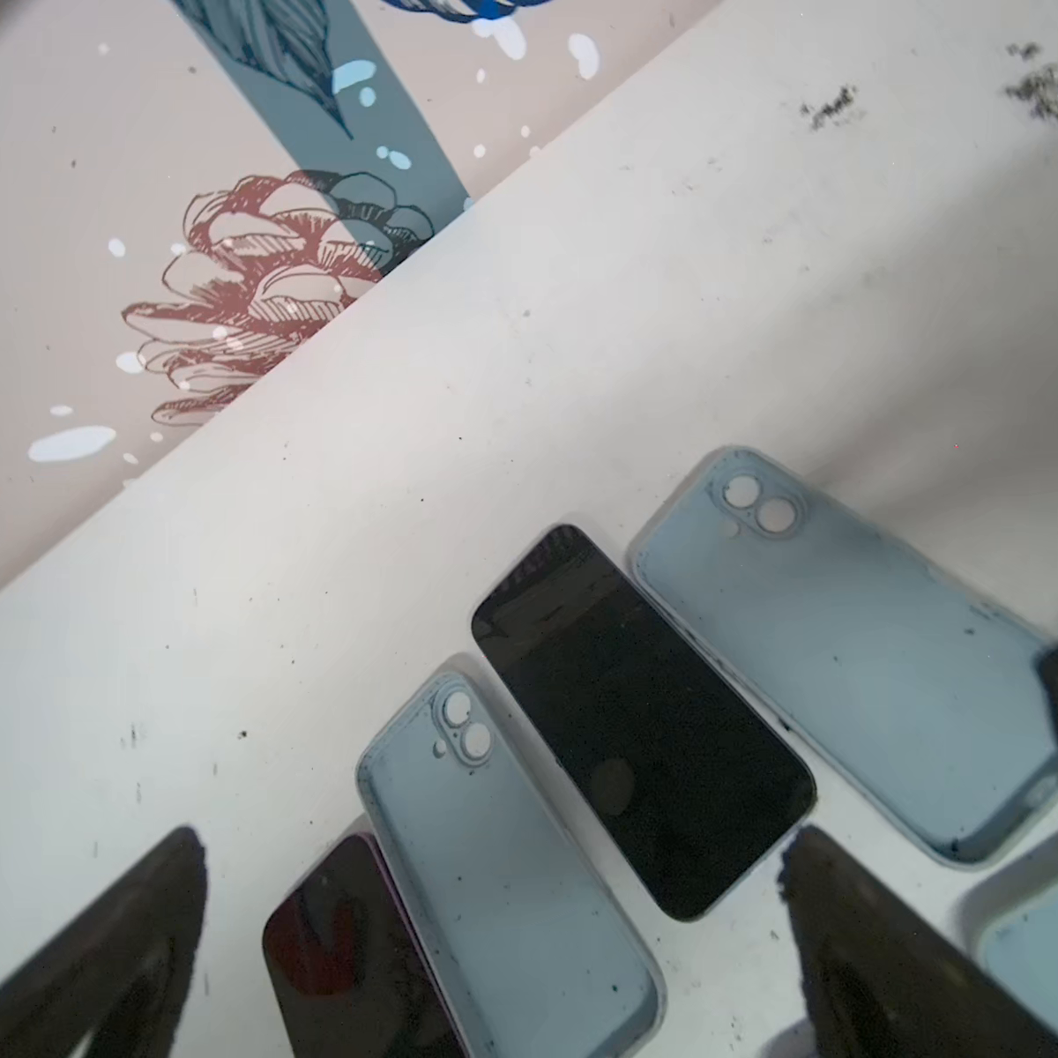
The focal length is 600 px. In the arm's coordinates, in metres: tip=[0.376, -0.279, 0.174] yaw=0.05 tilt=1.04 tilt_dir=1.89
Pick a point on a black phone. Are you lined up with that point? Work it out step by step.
Black phone: pixel (645, 715)
Going straight down, the gripper lands at: (665, 869)
Offset right in the picture: about 0.001 m
Offset up in the picture: about 0.052 m
Picture right, in the arm's axes = (cos(yaw), sin(yaw)) = (cos(0.05), sin(0.05)) = (0.999, 0.050)
Picture up, in the arm's axes = (-sin(yaw), cos(yaw)) = (-0.050, 0.999)
Move = offset right * picture right + offset up * picture up = 0.001 * (0.999, 0.050) + 0.052 * (-0.050, 0.999) = (-0.002, 0.052) m
New position = tip + move = (0.376, -0.279) + (-0.002, 0.052) = (0.374, -0.227) m
Distance to move = sqrt((-0.002)^2 + 0.052^2) = 0.052 m
Lined up (within 0.02 m)? 0.052 >= 0.02, so no
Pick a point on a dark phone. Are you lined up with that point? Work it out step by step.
Dark phone: pixel (344, 944)
Going straight down, the gripper lands at: (665, 869)
Offset right in the picture: about -0.141 m
Offset up in the picture: about -0.025 m
Picture right, in the arm's axes = (cos(yaw), sin(yaw)) = (cos(0.05), sin(0.05)) = (0.999, 0.050)
Picture up, in the arm's axes = (-sin(yaw), cos(yaw)) = (-0.050, 0.999)
Move = offset right * picture right + offset up * picture up = -0.141 * (0.999, 0.050) + (-0.025) * (-0.050, 0.999) = (-0.140, -0.032) m
New position = tip + move = (0.376, -0.279) + (-0.140, -0.032) = (0.236, -0.311) m
Distance to move = sqrt((-0.140)^2 + (-0.032)^2) = 0.144 m
Lined up (within 0.02 m)? 0.144 >= 0.02, so no
